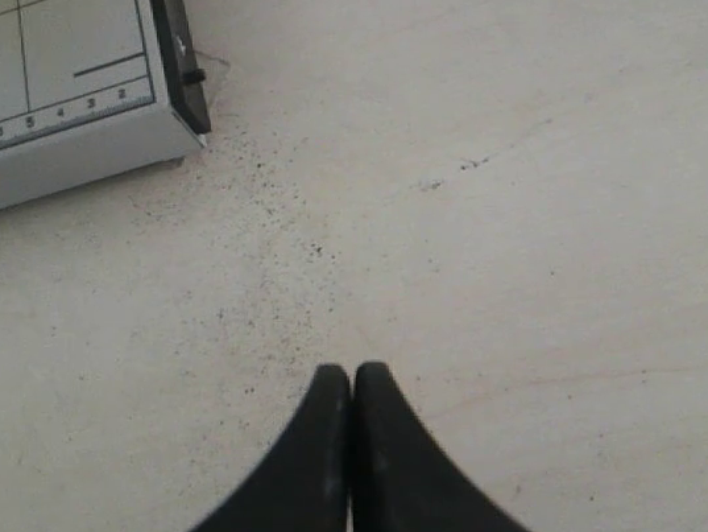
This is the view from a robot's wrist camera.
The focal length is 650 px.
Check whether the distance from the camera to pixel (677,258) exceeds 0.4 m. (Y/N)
N
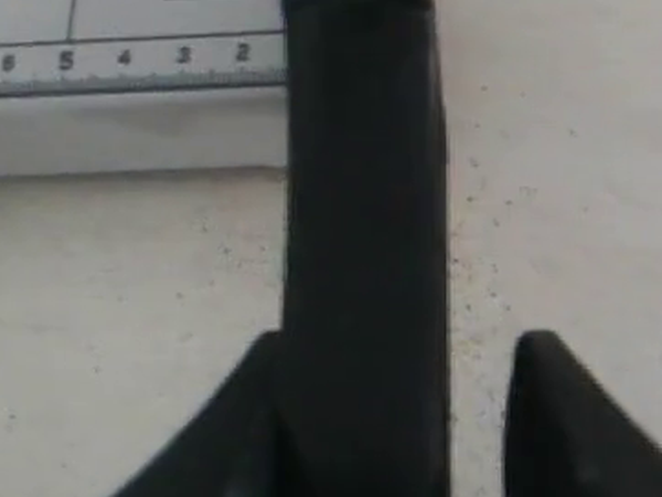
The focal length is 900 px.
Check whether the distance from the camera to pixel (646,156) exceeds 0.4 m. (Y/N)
N
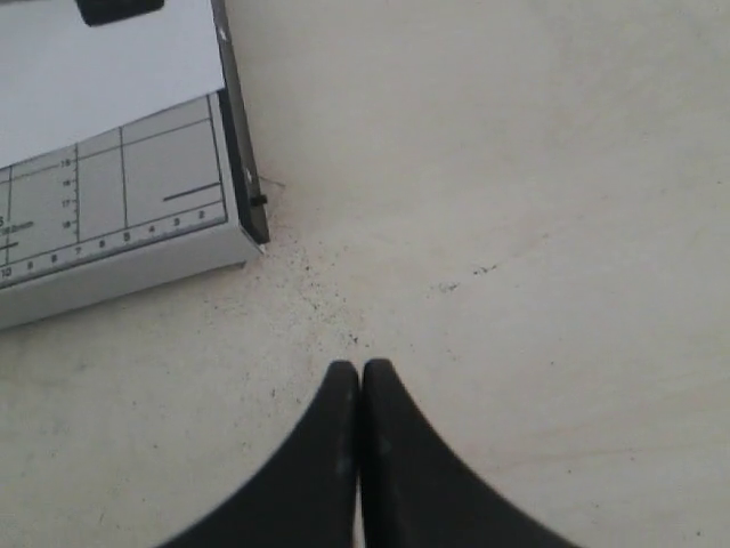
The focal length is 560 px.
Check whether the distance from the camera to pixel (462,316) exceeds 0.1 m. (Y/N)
Y
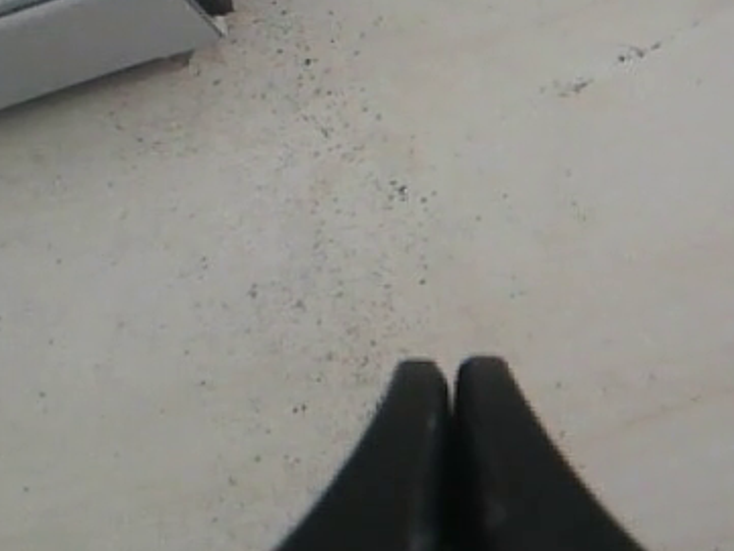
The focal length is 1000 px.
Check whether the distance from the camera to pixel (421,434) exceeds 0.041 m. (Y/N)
Y
